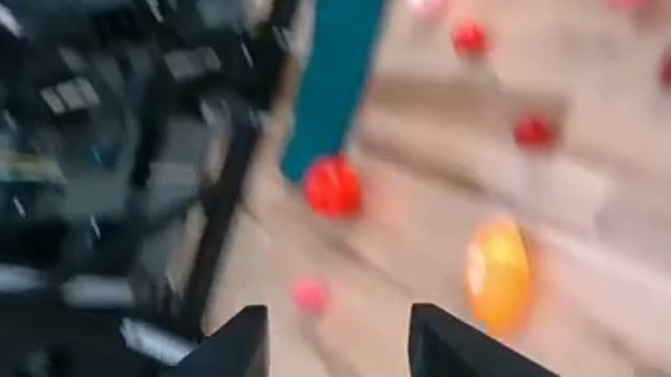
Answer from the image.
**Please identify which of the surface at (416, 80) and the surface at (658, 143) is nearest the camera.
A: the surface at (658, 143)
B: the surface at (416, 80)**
A: the surface at (658, 143)

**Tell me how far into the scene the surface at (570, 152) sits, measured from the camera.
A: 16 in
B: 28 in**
A: 16 in

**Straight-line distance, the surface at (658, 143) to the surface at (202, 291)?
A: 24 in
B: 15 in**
A: 24 in

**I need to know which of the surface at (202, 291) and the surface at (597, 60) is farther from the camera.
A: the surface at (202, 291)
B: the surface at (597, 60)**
A: the surface at (202, 291)

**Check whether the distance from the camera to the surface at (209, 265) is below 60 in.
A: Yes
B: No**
A: Yes

